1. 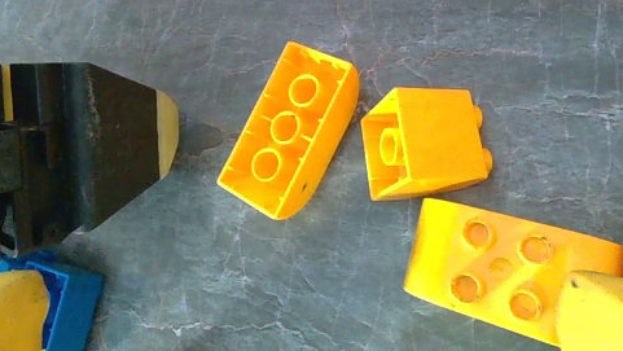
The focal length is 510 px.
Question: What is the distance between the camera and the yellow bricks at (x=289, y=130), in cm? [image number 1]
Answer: 20.0 cm

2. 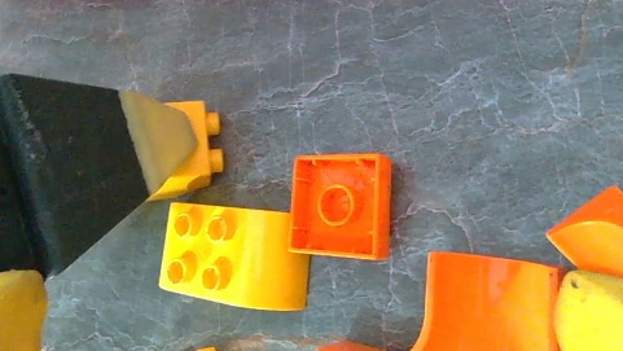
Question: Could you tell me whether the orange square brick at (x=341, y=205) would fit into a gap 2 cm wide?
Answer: no

